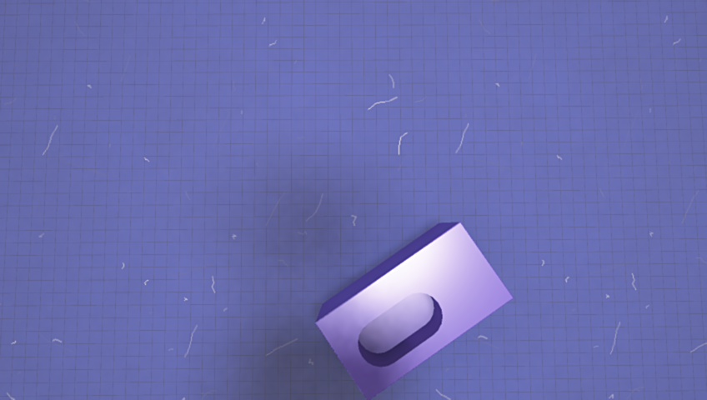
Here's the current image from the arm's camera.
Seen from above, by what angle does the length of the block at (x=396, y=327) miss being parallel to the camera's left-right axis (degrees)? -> 34
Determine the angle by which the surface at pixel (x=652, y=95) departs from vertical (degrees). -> 90
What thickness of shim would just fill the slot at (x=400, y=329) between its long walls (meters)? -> 0.03
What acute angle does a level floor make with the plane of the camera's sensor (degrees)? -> 4
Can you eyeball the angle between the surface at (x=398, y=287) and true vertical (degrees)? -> 90
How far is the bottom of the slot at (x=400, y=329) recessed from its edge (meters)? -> 0.03
